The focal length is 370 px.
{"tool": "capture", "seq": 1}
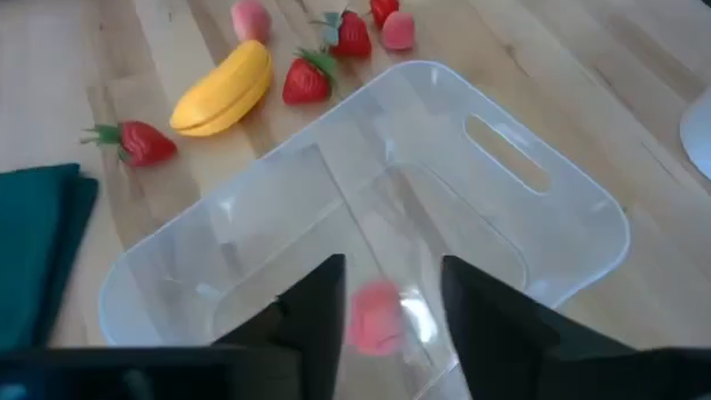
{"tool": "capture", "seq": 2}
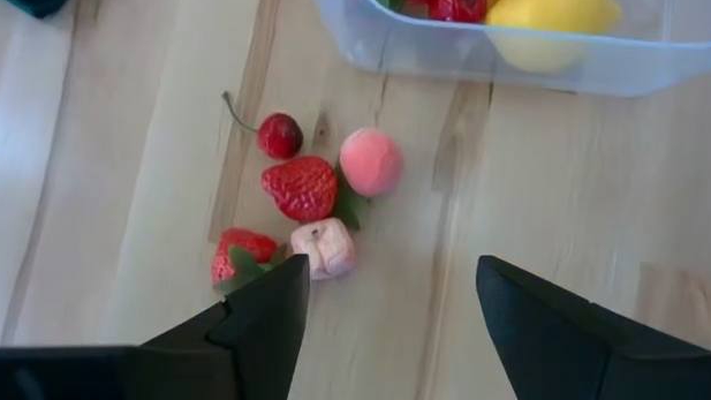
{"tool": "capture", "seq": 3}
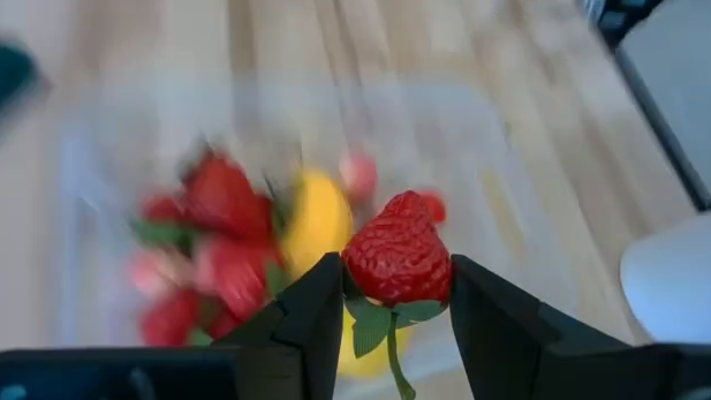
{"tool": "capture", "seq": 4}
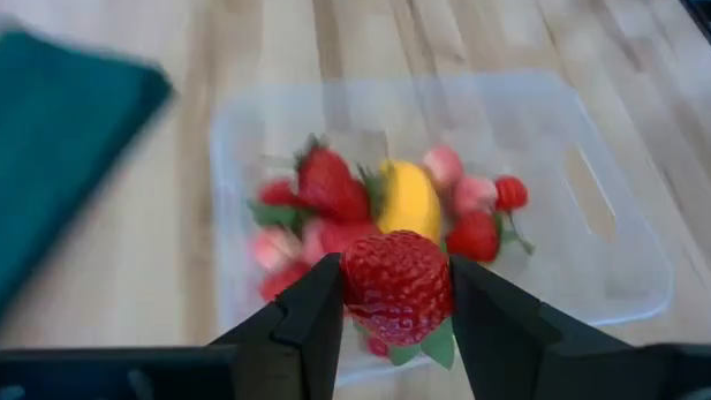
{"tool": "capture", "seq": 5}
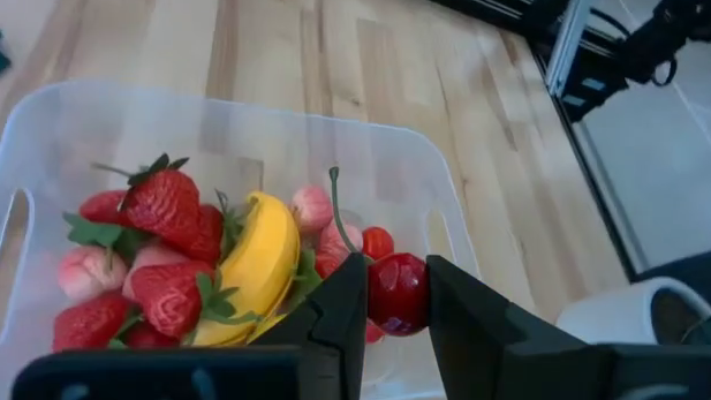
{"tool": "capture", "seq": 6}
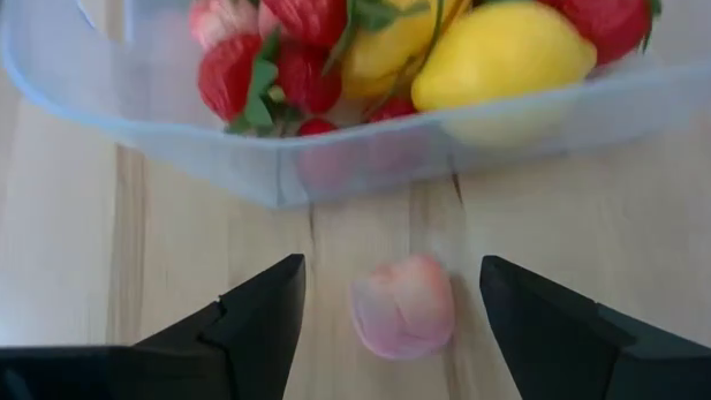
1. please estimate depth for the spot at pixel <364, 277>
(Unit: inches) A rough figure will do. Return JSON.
{"result_in": 5}
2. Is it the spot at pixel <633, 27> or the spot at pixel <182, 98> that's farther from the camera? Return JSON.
{"result": "spot at pixel <182, 98>"}
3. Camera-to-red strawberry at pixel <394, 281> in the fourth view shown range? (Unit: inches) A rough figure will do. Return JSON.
{"result_in": 4}
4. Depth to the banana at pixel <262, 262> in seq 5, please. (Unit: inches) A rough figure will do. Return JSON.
{"result_in": 8}
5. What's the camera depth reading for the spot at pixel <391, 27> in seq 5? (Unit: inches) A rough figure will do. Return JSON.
{"result_in": 17}
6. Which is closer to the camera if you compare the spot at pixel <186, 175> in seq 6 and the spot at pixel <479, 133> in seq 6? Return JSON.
{"result": "spot at pixel <479, 133> in seq 6"}
